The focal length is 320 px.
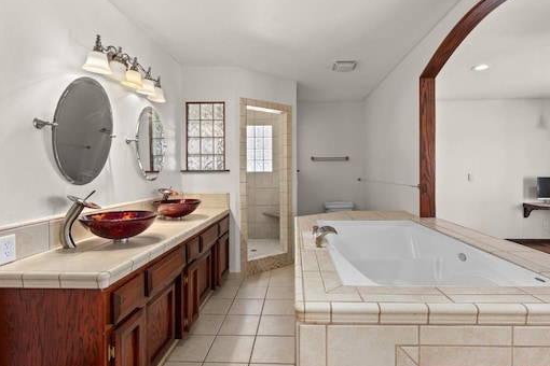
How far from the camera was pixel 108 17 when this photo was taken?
2285 millimetres

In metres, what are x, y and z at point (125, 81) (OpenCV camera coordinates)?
(-1.09, -0.75, 2.35)

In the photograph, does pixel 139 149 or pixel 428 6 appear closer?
pixel 428 6

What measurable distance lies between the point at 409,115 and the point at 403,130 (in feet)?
0.69

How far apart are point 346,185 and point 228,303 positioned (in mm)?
3254

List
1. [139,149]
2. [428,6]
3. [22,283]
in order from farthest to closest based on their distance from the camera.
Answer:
[139,149] > [428,6] > [22,283]

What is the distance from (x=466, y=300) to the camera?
43.1 inches

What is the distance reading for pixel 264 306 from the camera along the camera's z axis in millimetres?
2980

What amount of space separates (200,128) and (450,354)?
10.8 feet

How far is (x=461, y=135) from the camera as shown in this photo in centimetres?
506

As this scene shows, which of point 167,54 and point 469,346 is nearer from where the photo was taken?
point 469,346

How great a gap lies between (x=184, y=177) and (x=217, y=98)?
0.99 meters

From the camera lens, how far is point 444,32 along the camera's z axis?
7.87ft

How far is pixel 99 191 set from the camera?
223 centimetres

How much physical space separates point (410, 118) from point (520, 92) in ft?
9.23

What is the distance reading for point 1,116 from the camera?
1.50 m

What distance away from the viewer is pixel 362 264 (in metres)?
2.61

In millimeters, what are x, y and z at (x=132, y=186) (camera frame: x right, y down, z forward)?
(-1172, 27, 2678)

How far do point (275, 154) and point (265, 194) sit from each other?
700 mm

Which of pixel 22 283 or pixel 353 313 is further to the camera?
pixel 22 283

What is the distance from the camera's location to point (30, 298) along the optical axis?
1.39 metres

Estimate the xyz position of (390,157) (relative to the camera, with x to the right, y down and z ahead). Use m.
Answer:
(1.44, -0.32, 3.83)

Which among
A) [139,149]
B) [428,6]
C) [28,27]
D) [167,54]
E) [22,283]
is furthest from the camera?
[167,54]
